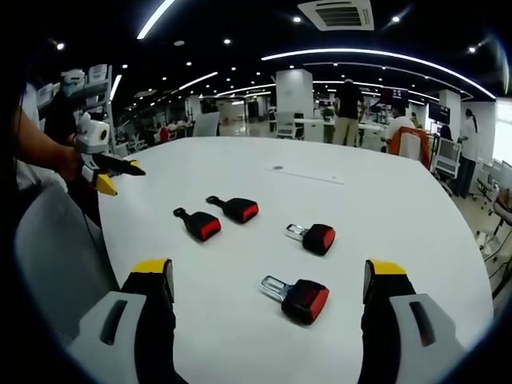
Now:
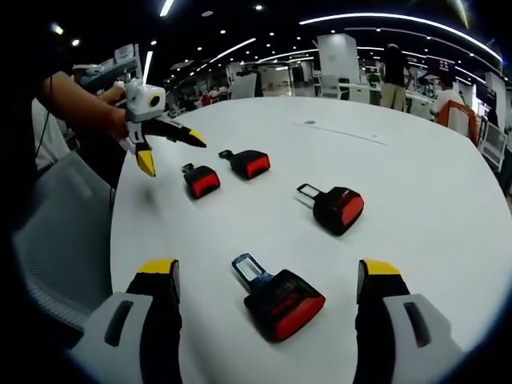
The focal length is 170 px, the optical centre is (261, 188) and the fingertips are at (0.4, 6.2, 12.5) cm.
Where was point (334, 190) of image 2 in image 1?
[313, 226]
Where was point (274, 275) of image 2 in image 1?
[293, 285]
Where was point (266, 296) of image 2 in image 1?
[296, 296]
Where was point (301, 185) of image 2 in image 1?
[288, 225]
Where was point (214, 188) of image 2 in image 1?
[215, 231]
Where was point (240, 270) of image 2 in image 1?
[268, 287]
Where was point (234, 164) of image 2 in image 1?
[226, 210]
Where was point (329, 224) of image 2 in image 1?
[315, 249]
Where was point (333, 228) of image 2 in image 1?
[318, 251]
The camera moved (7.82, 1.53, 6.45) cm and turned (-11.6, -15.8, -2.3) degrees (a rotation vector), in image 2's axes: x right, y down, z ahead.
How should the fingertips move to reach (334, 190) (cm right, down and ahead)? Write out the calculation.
In image 1: (313, 226)
Lens distortion: small
Without the rotation = (313, 226) rotated by (11.6, 15.8, 2.3) degrees = (367, 197)
Disparity in x = 367 - 334 = 33 px
Pixels from centre = 367 - 261 = 106 px
Depth = (focal length · move right - pixels from centre · move ahead) / disparity = (170 · 7.82 - 106 · 6.45) / 33 = (1329.4 - 683.7) / 33 = 645.7 / 33 = 19.6 cm
Right of the camera ≈ 8.9 cm
Down from the camera ≈ 0.2 cm
From the fingertips = (right, down, depth) - fingertips = (8.9, 0.2, 19.6) - (0.4, 6.2, 12.5) = (8.5, -6.0, 7.1) cm
Between the fingers? no
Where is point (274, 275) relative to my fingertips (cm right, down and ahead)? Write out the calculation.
In image 1: (293, 285)
Lens distortion: large, but it mostly cancels out here
Without the rotation = (293, 285) rotated by (11.6, 15.8, 2.3) degrees = (337, 252)
Disparity in x = 337 - 274 = 63 px
Pixels from centre = 337 - 261 = 76 px
Depth = (focal length · move right - pixels from centre · move ahead) / disparity = (170 · 7.82 - 76 · 6.45) / 63 = (1329.4 - 490.2) / 63 = 839.2 / 63 = 13.3 cm
Right of the camera ≈ 1.0 cm
Down from the camera ≈ 7.5 cm
From the fingertips = (right, down, depth) - fingertips = (1.0, 7.5, 13.3) - (0.4, 6.2, 12.5) = (0.6, 1.3, 0.8) cm
Between the fingers? maybe
